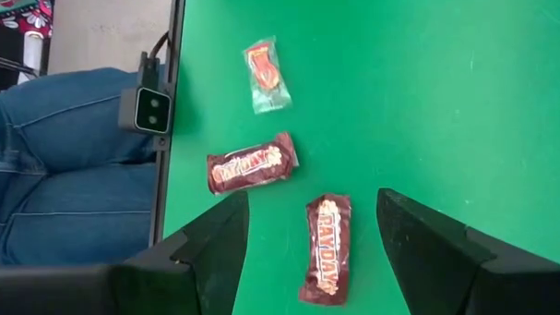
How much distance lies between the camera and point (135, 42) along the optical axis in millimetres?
1478

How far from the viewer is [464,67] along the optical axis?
0.242m

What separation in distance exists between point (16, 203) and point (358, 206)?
2.145 feet

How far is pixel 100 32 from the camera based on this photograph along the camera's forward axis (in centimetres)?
158.5

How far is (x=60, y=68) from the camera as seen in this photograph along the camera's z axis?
1.691m

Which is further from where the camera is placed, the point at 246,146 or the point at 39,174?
the point at 39,174

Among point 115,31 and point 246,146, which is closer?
point 246,146

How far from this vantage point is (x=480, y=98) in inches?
9.30

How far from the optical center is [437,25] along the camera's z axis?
0.251 meters

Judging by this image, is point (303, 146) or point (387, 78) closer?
point (387, 78)

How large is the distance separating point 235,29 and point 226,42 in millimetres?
18

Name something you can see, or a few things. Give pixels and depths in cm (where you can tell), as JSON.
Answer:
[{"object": "clear-wrapped orange candy", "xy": [268, 74]}, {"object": "brown wrapped bar", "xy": [325, 249], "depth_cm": 24.6}]

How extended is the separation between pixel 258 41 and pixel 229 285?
0.916 ft

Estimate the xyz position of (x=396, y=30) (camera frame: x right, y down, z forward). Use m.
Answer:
(0.103, -0.113, 0.264)

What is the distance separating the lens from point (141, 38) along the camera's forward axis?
1463 mm

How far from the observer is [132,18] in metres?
1.498

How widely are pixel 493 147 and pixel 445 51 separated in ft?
0.287

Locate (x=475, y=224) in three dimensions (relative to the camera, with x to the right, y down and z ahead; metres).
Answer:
(0.153, 0.052, 0.232)
